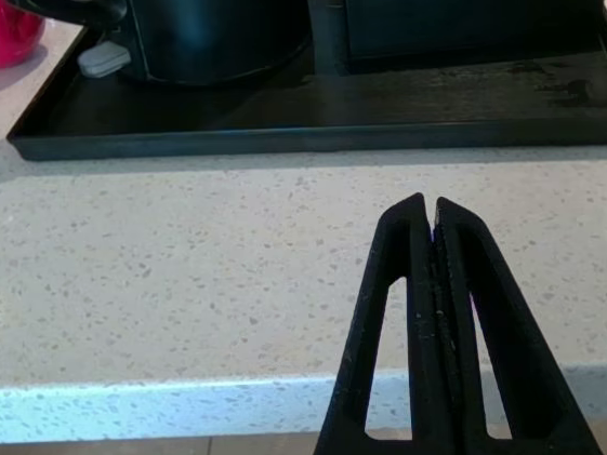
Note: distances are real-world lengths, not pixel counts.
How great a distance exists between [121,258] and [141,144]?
0.263 feet

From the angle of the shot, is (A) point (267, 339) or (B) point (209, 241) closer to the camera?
(A) point (267, 339)

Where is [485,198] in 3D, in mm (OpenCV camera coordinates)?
(94, -15, 349)

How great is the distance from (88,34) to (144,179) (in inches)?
5.40

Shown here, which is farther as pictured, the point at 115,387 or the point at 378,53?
the point at 378,53

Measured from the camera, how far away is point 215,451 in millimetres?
1236

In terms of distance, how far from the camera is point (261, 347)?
0.299 metres

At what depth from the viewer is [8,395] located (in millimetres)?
303

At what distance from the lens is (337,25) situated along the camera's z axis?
0.500m

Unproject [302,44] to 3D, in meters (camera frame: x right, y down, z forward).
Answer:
(0.001, -0.123, 0.478)

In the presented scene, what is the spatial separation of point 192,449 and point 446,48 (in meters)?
0.987

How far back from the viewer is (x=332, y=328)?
301 mm

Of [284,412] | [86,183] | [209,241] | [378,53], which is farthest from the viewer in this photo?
[378,53]

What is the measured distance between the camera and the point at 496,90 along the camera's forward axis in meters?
0.419

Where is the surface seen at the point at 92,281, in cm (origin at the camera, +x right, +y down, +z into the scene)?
(-9.9, 2.6, 34.4)

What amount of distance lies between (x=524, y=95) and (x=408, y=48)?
87mm

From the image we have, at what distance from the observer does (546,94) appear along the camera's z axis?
0.408m

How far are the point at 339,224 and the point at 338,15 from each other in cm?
22.1

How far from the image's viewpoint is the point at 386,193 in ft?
1.188

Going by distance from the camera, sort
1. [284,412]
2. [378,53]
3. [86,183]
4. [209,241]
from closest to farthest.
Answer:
[284,412] → [209,241] → [86,183] → [378,53]

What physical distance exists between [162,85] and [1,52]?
116 millimetres

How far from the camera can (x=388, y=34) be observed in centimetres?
45.0

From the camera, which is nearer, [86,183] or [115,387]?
[115,387]
